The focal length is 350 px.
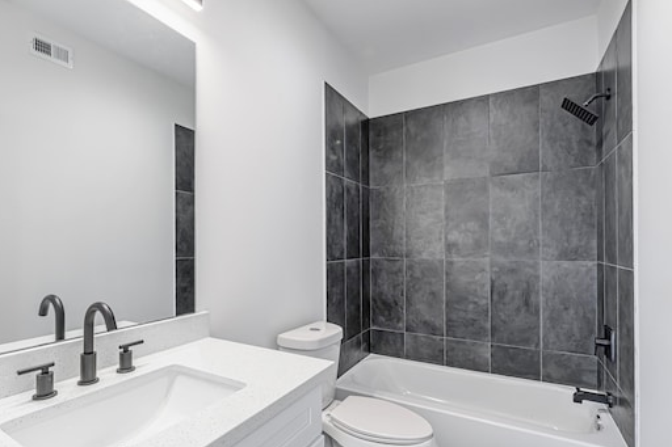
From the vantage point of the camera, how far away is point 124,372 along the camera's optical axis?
3.11 ft

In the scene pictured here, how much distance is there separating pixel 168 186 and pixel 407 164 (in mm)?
1913

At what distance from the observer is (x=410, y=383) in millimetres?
2547

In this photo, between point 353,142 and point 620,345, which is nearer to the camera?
point 620,345

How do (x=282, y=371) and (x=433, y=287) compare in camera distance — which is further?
(x=433, y=287)

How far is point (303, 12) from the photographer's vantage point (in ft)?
6.77

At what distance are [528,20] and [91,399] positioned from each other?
2.88m

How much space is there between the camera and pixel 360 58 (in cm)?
269

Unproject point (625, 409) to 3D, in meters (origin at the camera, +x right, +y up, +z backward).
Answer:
(1.26, -0.82, -1.64)

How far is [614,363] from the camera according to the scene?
1.82 meters

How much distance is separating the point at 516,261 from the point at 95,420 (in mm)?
2399

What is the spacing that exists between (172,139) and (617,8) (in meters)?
2.11

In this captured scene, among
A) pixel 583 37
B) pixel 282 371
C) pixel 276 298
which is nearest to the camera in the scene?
pixel 282 371

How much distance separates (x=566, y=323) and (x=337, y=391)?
4.81ft

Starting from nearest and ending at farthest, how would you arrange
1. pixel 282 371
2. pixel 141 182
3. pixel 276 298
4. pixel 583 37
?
pixel 282 371 < pixel 141 182 < pixel 276 298 < pixel 583 37

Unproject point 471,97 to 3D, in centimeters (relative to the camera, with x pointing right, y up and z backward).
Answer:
(93, 87, -258)

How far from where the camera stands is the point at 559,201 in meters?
2.34

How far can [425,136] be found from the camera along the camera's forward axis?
270cm

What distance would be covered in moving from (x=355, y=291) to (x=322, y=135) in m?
1.13

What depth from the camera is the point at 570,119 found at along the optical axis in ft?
7.68

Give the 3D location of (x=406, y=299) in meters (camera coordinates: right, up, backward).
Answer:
(0.52, -0.58, -2.69)

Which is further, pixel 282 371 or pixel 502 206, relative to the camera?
pixel 502 206

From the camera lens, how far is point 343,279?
7.86ft
